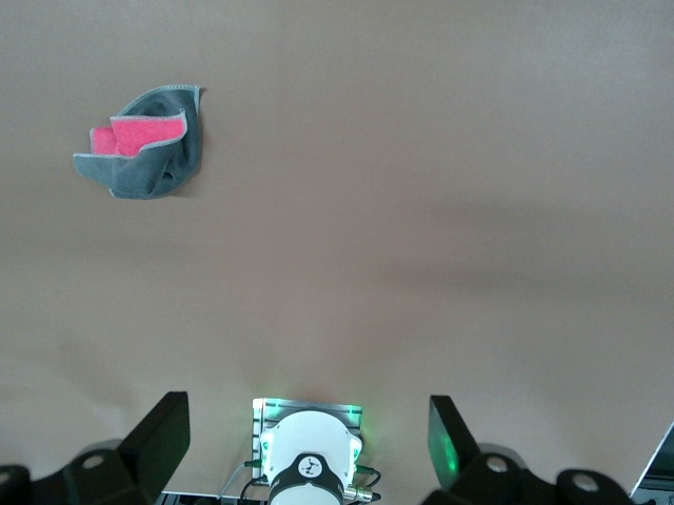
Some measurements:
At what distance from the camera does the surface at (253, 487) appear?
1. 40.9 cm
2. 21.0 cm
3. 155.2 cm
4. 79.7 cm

4

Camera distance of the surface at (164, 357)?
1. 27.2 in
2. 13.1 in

1

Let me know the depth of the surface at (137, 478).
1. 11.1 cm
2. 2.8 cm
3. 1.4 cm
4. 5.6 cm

1

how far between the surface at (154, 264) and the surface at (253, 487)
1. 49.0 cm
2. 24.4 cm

1

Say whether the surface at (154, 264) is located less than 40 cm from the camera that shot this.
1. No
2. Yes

1

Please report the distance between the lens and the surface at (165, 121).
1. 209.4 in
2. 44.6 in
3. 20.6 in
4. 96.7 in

3

